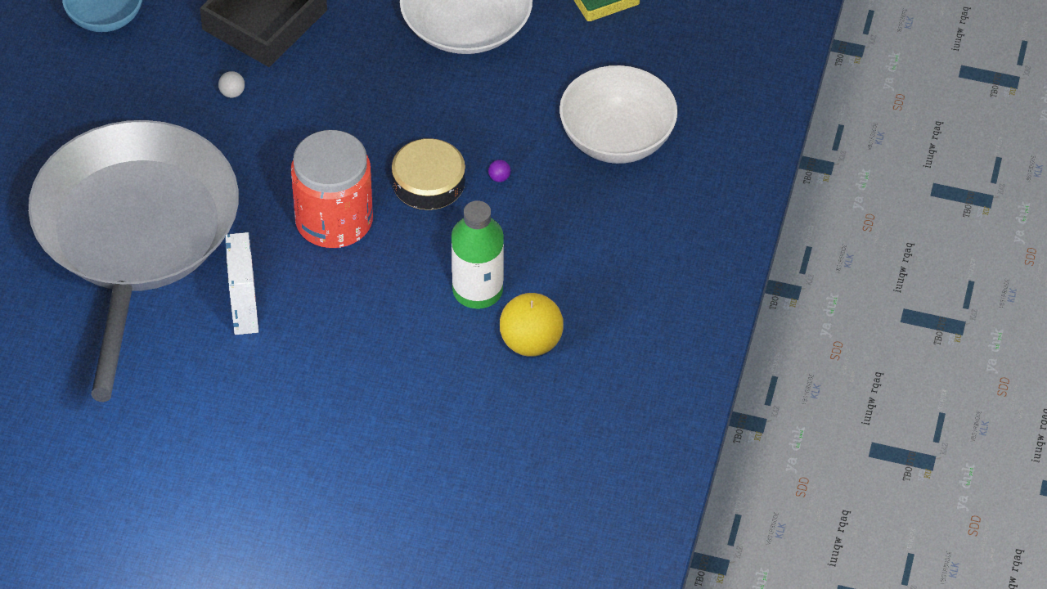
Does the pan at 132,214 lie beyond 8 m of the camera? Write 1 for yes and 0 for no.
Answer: 0
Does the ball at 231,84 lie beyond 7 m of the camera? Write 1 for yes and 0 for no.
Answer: 0
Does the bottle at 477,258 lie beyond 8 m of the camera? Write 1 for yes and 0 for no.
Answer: 0
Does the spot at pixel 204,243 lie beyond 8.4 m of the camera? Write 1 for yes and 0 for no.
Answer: 0
